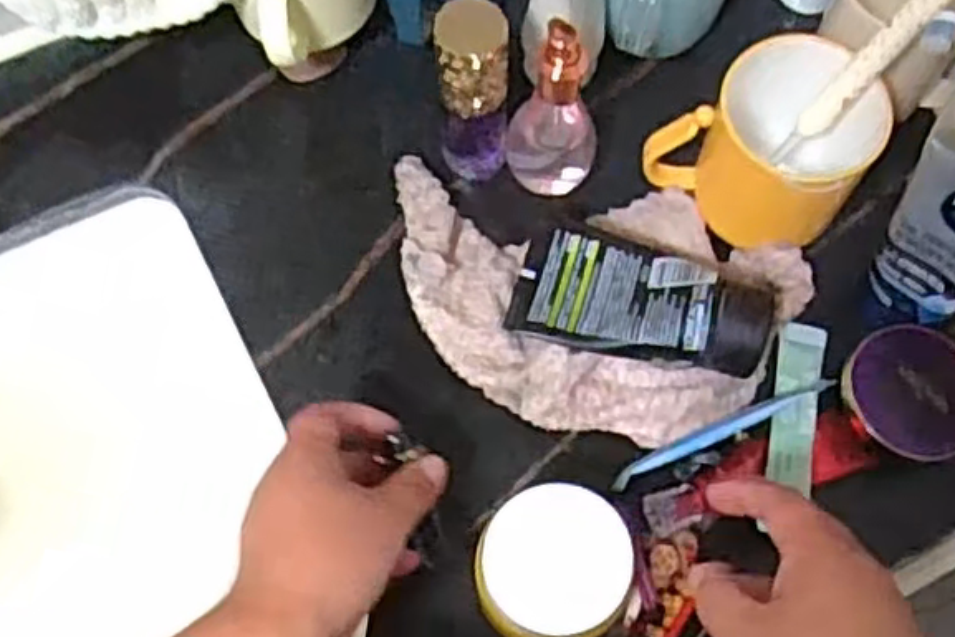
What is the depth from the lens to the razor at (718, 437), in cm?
54.4
